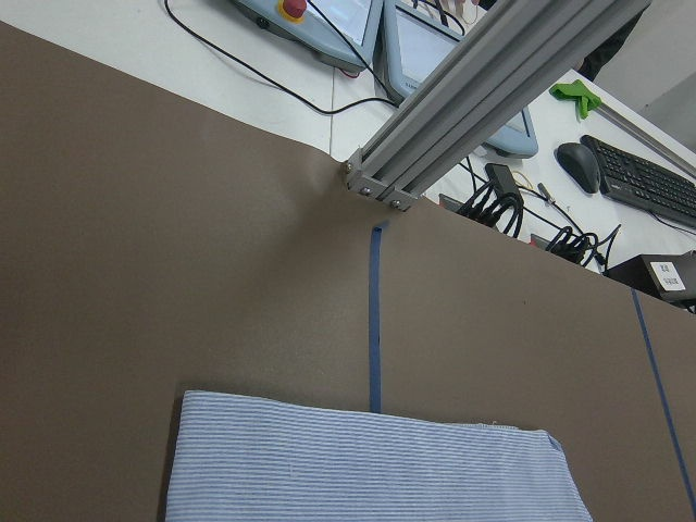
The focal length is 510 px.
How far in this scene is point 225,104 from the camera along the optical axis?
560mm

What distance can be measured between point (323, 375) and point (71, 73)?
0.275m

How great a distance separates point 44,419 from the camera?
0.836 feet

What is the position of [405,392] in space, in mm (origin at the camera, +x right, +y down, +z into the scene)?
(43, 97, 384)

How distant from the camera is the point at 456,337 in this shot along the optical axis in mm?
438

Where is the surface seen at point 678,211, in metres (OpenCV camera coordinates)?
(0.709, -0.113, 1.085)

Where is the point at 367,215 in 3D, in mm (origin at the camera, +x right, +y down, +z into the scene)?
(16, -42, 444)

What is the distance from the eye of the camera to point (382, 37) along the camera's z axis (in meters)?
0.774

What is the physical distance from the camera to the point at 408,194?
44.7cm

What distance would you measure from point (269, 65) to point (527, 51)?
386 millimetres

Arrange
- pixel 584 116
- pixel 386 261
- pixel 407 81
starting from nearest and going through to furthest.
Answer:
1. pixel 386 261
2. pixel 407 81
3. pixel 584 116

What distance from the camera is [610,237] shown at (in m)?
0.888

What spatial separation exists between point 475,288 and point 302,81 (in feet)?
1.165

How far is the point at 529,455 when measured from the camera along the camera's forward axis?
1.384ft

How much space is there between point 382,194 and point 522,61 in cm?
16.0

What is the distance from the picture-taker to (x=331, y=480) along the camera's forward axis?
320 millimetres

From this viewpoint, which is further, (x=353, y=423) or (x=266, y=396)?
(x=353, y=423)

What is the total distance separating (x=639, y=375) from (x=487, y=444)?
27.6cm

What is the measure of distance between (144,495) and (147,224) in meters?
0.164

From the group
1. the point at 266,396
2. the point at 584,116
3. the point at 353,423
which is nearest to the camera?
the point at 266,396

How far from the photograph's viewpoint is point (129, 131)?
35.6 cm

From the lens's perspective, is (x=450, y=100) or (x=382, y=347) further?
(x=382, y=347)

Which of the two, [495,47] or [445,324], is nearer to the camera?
[495,47]
